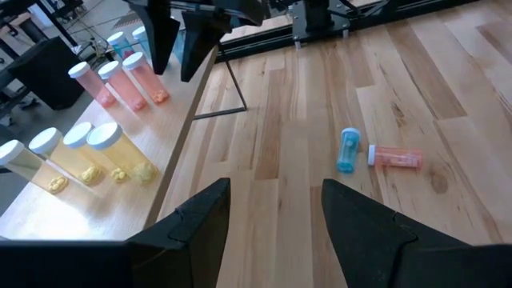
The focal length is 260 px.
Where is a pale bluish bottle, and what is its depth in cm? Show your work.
Location: (350, 135)
Edges: (345, 172), (351, 128)
Span in the image = √((351 − 345)² + (172 − 128)²) = 44 px
Physical span ≈ 6.4 cm
Distance = focal length × physical span ÷ span in the image = 260 × 6.4 ÷ 44 = 37.8 cm
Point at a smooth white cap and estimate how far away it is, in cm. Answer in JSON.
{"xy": [43, 143], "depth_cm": 22.8}
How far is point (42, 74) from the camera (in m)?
2.604
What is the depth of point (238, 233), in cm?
34.3
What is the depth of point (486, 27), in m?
0.454
